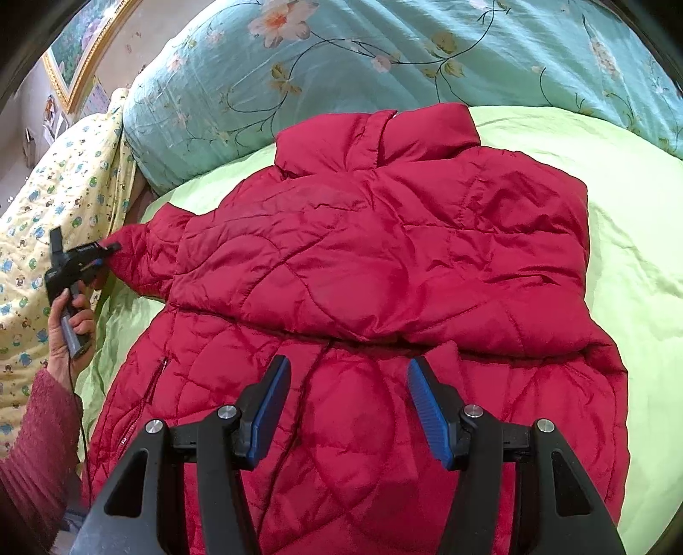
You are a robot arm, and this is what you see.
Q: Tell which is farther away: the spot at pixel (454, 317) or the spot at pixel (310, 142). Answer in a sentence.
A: Of the spot at pixel (454, 317) and the spot at pixel (310, 142), the one sitting further away is the spot at pixel (310, 142).
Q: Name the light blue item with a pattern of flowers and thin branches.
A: A pillow
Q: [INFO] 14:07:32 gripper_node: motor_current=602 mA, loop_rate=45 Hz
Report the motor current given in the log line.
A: The motor current is 602 mA.
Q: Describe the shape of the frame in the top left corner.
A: The visible part of the frame has straight edges that meet at a corner.
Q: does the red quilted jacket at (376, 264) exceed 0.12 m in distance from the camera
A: yep
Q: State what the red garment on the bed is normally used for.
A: It is worn to keep a person warm in cold weather.
